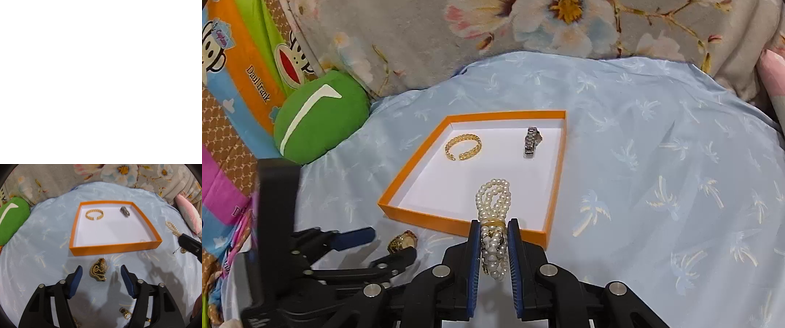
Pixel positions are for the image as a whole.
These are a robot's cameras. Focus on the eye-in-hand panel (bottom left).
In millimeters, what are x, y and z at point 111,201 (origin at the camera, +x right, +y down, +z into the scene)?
(40, -169, 256)

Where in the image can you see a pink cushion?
(189, 214)

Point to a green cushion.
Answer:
(11, 219)

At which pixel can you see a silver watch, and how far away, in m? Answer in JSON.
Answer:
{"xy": [125, 211], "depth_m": 0.240}

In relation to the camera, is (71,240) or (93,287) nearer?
(93,287)

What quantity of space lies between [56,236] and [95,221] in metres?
0.122

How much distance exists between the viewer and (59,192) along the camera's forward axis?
32.7 cm

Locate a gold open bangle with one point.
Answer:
[94,214]

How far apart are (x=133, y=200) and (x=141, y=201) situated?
49mm

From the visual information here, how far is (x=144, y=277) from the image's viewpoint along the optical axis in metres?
0.127

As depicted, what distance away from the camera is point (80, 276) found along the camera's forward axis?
99mm

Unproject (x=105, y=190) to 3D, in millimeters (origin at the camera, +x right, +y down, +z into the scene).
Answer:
(20, -267, 307)

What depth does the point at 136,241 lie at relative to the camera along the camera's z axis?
0.592 feet

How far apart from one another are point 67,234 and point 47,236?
69 mm

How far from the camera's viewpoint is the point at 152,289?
6.2 centimetres

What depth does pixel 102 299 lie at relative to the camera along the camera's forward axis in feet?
0.350

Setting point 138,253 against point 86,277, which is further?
point 138,253

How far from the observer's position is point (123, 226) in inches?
8.34

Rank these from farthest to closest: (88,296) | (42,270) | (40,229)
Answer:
(40,229) > (42,270) > (88,296)

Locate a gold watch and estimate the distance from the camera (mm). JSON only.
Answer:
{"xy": [99, 271], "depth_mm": 128}

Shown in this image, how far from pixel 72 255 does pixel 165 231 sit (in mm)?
304

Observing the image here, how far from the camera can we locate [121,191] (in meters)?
0.313

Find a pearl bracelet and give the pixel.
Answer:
(172,228)
